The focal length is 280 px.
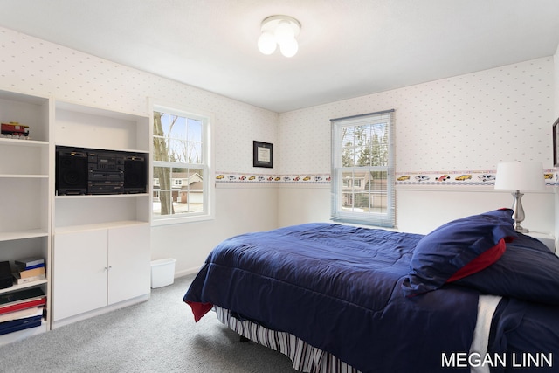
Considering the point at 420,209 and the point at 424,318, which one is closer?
the point at 424,318

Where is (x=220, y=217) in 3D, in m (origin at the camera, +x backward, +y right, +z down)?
(-4.08, -0.85, 0.45)

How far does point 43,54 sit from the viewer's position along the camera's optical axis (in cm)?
254

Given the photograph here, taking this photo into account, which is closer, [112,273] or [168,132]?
[112,273]

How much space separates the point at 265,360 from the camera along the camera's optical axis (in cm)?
189

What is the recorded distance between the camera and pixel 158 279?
3176 mm

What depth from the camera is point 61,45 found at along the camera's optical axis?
2627 mm

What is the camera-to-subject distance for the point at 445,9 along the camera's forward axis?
203 cm

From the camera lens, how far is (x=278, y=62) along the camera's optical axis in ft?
9.65

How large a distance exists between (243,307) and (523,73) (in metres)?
3.48

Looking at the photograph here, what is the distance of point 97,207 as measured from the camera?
287cm

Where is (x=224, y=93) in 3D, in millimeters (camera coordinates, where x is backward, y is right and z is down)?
(-3918, -758, -1297)

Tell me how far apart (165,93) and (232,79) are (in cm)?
83

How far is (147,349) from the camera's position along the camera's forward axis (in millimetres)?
2010

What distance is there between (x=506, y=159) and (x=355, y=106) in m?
1.90

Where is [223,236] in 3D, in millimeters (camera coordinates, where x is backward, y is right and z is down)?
(-4109, -820, 725)

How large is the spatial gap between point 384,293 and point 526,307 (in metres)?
0.53

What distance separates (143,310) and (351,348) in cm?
208

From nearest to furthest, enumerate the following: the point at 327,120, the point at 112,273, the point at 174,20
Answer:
1. the point at 174,20
2. the point at 112,273
3. the point at 327,120

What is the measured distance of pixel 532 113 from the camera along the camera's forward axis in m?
2.83

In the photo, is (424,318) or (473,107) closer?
(424,318)

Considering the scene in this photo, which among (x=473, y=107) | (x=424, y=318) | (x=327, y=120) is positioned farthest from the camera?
(x=327, y=120)

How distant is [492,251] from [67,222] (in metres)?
3.28
